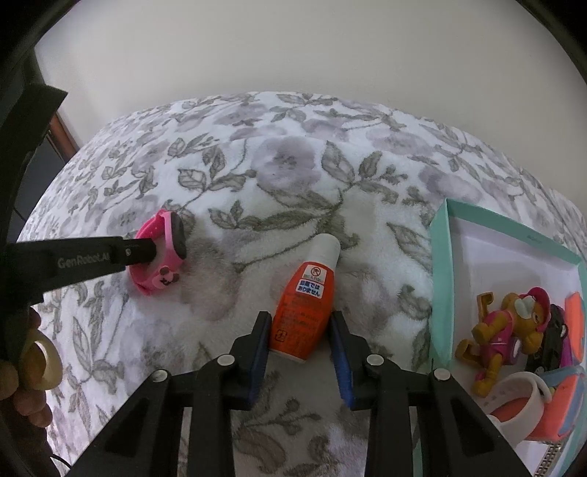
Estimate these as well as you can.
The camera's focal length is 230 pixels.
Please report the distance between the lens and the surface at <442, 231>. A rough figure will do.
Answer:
12 cm
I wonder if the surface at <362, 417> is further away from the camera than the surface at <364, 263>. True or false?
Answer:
False
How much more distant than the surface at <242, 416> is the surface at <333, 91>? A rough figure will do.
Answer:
17 cm
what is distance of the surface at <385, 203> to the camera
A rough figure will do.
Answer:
16 cm
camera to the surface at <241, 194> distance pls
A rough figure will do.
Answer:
18 cm
